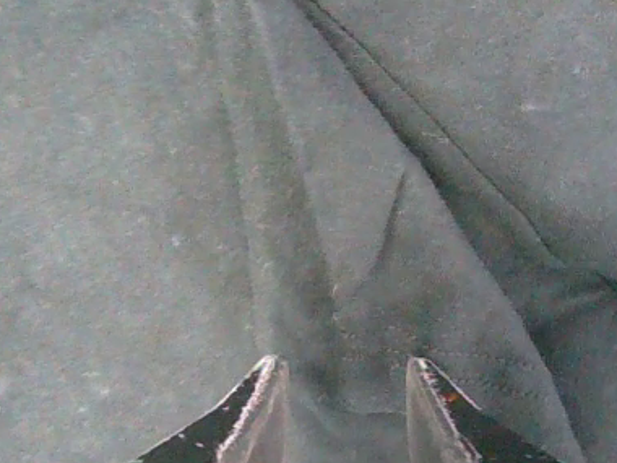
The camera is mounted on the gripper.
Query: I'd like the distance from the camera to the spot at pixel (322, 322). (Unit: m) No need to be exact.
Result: 0.15 meters
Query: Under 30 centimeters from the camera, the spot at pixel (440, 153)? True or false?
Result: true
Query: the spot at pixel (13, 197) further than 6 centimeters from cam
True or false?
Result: true
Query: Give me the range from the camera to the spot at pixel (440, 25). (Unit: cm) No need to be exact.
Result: 14 centimeters
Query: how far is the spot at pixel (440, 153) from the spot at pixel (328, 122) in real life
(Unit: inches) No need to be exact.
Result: 1 inch
